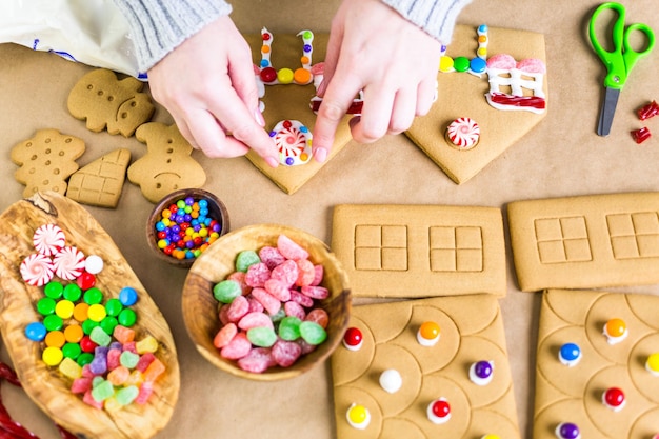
(1) distance the gingerbread cookie at (x=420, y=250) and the spot at pixel (x=480, y=11)
In mm, please. Answer in JSON.
Solution: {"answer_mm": 206}
(2) Depth estimate for the gingerbread cookie at (x=420, y=250), please. In mm, please. Answer in JSON.
Solution: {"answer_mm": 615}
(3) What distance separates the scissor blade at (x=607, y=111) from the camera? In mm, please. Answer in JSON.
Solution: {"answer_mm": 655}
(4) If I'm looking through this camera, how far away is the small wooden bowl at (x=224, y=266)? In mm, please. Answer in JSON.
Solution: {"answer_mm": 577}
(5) please estimate depth for the spot at pixel (x=536, y=199)
In mm, please. Answer in JSON.
Solution: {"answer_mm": 636}
(6) The spot at pixel (x=18, y=158): more than 1000 mm from the lens or not? Answer in JSON.
Solution: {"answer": false}
